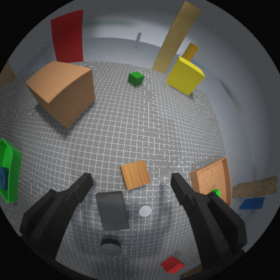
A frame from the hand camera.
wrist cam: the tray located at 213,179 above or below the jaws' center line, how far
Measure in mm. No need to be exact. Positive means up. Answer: -54
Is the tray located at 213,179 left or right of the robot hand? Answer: right
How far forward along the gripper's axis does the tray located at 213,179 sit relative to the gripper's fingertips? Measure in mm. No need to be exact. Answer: 46
